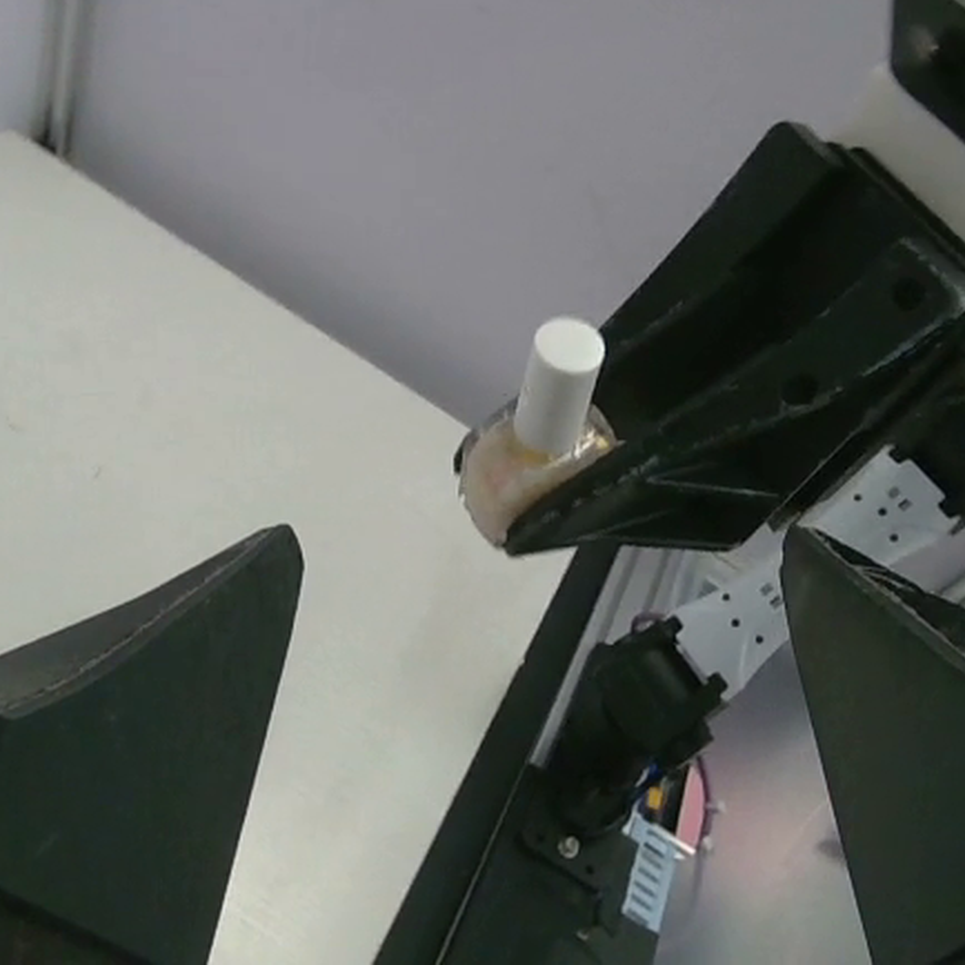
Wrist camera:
Query: For a two-finger grasp, how wide is the white cap near column 565, row 363 in inches?
Result: 0.6 inches.
Query: Give me the longest visible dimension of the white cap near column 565, row 363.
[a] 1.3 inches
[b] 0.7 inches
Result: [a]
Query: Give the 3D distance separating the white cap near column 565, row 363 and the small nail-polish bottle near column 539, row 441. [inches]
Result: 1.0 inches.
